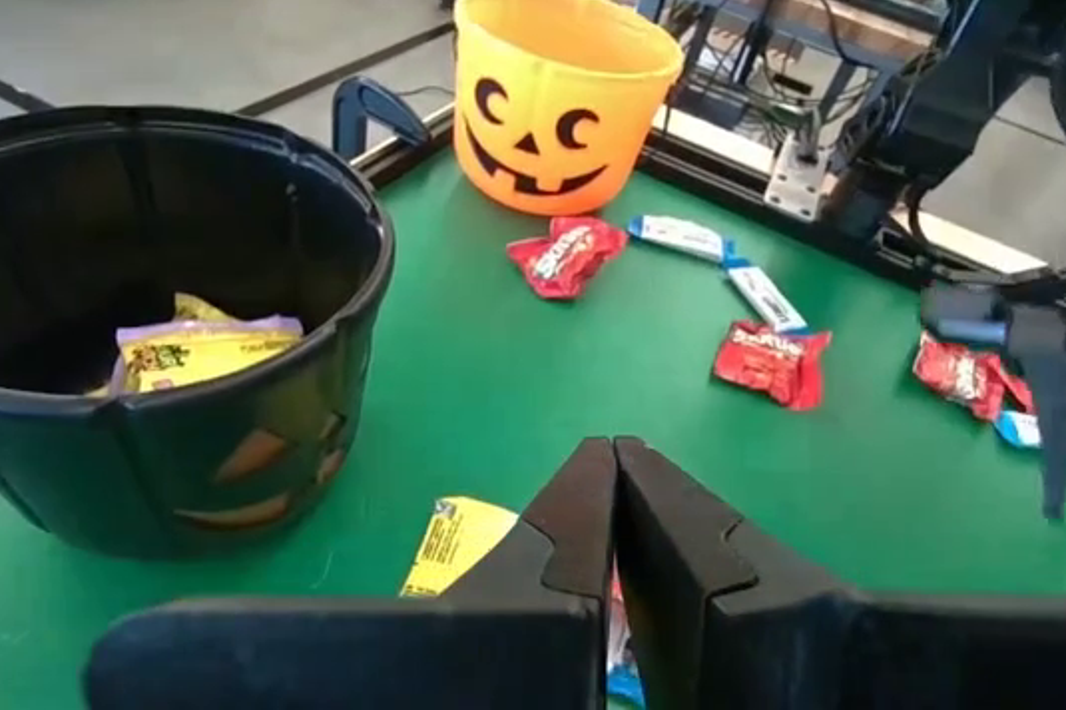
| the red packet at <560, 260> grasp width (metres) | 0.073 |
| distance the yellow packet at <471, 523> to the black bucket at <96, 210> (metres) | 0.226 |
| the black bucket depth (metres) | 0.293 |
